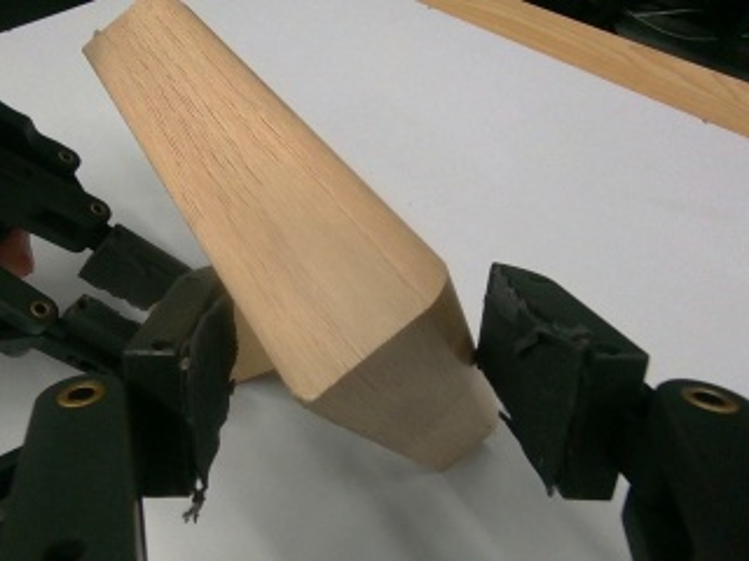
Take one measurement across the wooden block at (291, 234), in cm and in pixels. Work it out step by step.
Real size ≈ 2.8 cm
Edges: (225, 280), (364, 184)
Apparent size = sqrt((364 - 225)^2 + (280 - 184)^2) = 169 px
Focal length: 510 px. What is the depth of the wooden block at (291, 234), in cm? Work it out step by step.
Depth = focal length * real size / apparent size = 510 * 2.8 / 169 = 8.4 cm
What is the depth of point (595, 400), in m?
0.070
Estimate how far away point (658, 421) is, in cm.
6.5
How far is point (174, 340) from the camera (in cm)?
7.2
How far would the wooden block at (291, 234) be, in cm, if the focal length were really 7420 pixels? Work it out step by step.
Depth = focal length * real size / apparent size = 7420 * 2.8 / 169 = 122.9 cm
